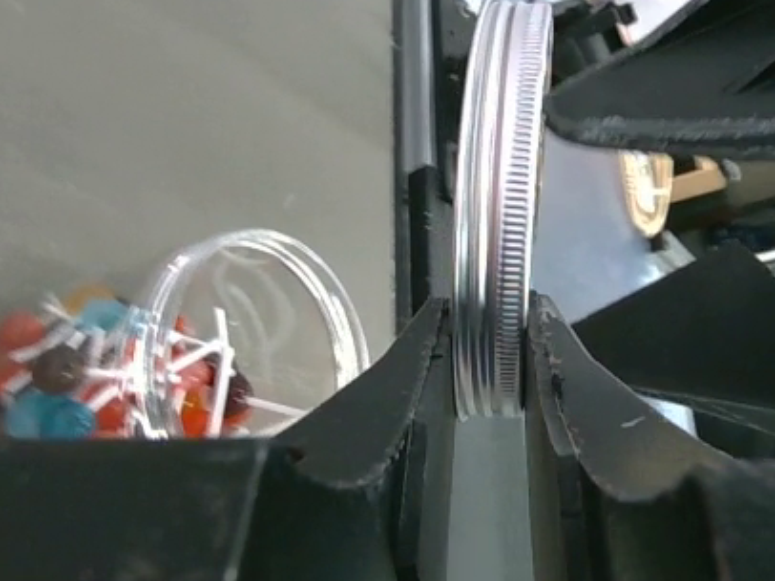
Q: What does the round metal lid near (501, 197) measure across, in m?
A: 0.013 m
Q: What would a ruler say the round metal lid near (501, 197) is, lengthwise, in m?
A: 0.073 m
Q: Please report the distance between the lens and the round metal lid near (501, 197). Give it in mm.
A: 117 mm
